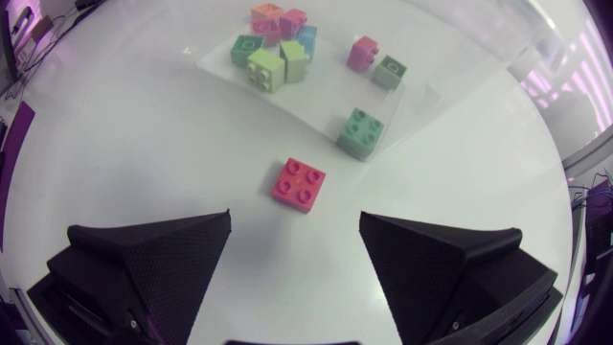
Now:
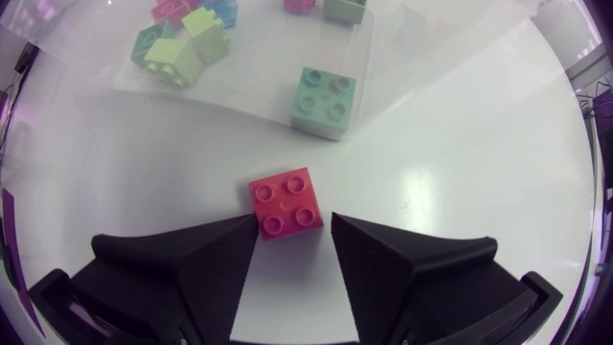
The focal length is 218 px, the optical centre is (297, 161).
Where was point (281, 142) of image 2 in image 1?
[326, 149]
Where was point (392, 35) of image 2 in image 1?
[413, 104]
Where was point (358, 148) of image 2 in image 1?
[374, 168]
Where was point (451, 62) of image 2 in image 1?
[451, 132]
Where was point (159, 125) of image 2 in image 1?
[239, 109]
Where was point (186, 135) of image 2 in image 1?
[260, 123]
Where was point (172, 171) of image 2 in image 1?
[242, 143]
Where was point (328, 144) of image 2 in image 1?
[355, 160]
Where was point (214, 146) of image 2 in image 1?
[280, 137]
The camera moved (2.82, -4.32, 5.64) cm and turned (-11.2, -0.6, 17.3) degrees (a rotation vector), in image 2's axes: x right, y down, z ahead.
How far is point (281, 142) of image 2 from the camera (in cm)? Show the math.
In image 1: (326, 149)
Lens distortion: small
Without the rotation = (326, 149) rotated by (11.2, 0.6, -17.3) degrees = (318, 97)
Parallax in y = 97 − 142 = -45 px
Pixels from centre = 97 − 161 = -64 px
Depth = (focal length × move down − pixels from centre × move ahead) / parallax = (218 × (-4.32) − (-64) × 5.64) / (-45) = (-941.76 − (-360.96)) / (-45) = -580.8 / (-45) = 12.9 cm
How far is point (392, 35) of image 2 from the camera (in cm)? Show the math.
In image 1: (413, 104)
Lens distortion: too large to triangulate
Depth ≈ 15.0 cm
